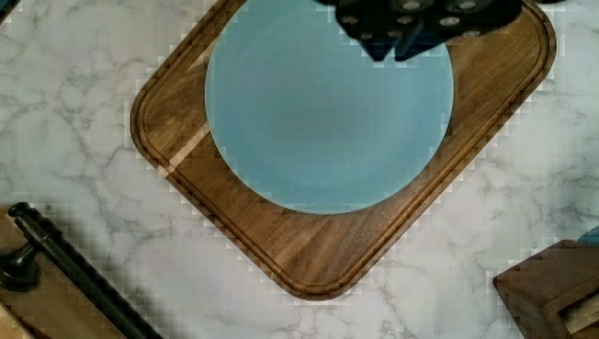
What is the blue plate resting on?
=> The blue plate is on a wooden board.
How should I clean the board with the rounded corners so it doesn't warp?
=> Wash by hand, dry promptly
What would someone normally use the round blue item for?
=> Serving food
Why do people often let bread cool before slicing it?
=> Cooling lets the inside set, so it slices cleanly instead of turning gummy.
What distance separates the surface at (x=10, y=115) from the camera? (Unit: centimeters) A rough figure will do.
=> 52
